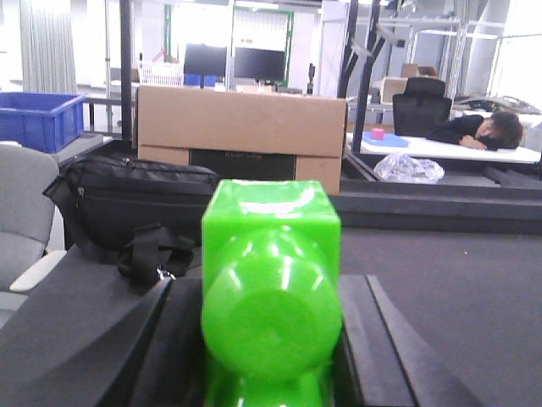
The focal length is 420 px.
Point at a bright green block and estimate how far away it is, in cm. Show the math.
Position in the image: (271, 254)
Opposite edges: (202, 293), (337, 293)
Apparent span = 337 - 202 = 135 px
Real span ≈ 2.7 cm
Depth = focal length * real span / apparent span = 420 * 2.7 / 135 = 8.4 cm
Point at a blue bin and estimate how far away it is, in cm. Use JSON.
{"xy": [38, 119], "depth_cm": 143.6}
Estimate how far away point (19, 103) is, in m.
1.73
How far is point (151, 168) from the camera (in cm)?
80.7
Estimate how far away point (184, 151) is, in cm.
93.1
